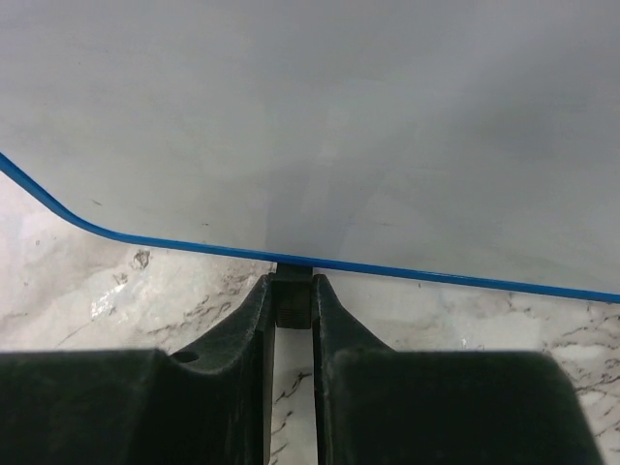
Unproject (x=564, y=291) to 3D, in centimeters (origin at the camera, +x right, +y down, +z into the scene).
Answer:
(9.4, 2.1, 14.1)

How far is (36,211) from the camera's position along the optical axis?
163 mm

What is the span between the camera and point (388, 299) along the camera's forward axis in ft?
0.493

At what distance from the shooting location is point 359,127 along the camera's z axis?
0.215 ft

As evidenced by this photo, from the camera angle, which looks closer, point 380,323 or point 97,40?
point 97,40

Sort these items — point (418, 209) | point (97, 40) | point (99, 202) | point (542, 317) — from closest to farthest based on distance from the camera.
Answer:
point (97, 40), point (418, 209), point (99, 202), point (542, 317)

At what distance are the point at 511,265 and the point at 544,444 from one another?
87 millimetres

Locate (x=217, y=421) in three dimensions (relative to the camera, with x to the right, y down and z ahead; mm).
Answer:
(-15, 28, 57)

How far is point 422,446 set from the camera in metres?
0.030

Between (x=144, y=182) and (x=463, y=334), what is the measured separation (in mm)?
125

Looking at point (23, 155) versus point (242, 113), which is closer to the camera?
point (242, 113)

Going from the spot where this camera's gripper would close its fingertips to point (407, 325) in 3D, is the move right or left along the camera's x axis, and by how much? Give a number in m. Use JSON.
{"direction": "right", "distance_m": 0.043}

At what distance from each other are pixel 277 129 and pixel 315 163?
11mm

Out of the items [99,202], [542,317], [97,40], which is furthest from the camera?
[542,317]

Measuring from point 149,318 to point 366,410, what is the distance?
0.145m

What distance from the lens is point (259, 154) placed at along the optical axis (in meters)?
0.076

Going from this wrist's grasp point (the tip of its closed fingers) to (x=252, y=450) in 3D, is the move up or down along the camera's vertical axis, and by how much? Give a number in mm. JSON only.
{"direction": "down", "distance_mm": 28}

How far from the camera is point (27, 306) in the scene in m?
0.160

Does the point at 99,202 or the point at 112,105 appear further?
the point at 99,202

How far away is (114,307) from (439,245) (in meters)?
0.132

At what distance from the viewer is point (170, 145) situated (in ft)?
0.255

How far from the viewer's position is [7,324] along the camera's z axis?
16.0cm

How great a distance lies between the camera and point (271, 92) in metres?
0.061

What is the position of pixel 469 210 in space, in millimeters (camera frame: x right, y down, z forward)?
(35, -5, 84)

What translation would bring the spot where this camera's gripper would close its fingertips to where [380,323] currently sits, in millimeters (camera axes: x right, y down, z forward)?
(32, 15, 1)

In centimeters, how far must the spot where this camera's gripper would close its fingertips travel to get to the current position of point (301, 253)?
2.9
